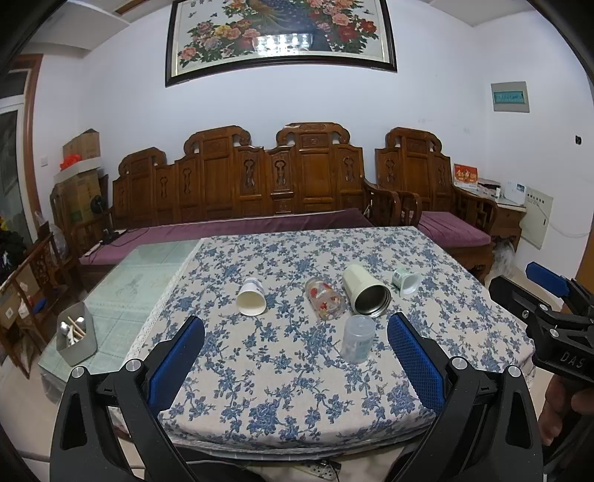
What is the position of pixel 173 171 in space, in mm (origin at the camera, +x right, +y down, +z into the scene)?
(-950, -627, 1499)

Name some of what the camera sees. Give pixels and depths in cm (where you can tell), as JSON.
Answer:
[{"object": "cream metal tumbler", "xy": [366, 290]}, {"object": "glass tabletop", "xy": [123, 297]}, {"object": "floral tablecloth", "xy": [282, 378], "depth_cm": 36.4}, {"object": "small green-white cup", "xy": [407, 281], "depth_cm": 54.0}, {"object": "white paper cup", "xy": [251, 297], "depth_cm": 50.7}, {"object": "translucent bluish plastic cup", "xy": [358, 338], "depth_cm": 35.0}]

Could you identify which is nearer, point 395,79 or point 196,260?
point 196,260

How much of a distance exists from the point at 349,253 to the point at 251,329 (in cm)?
44.5

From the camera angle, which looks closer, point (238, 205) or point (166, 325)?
point (166, 325)

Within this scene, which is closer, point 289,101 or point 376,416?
point 376,416

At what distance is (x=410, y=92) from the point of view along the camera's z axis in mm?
1317

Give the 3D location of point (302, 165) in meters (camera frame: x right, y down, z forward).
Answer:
(0.040, -0.605, 1.520)

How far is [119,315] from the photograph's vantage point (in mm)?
501

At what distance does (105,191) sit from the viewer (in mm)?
1518

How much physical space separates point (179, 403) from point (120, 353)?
232 mm

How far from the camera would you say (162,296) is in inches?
23.14

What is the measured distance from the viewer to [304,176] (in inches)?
60.46

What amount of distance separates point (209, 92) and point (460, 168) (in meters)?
2.113

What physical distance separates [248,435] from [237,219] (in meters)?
1.404

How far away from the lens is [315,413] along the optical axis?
29.7cm

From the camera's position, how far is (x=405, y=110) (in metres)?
1.385

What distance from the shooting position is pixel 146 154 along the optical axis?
144.3 cm
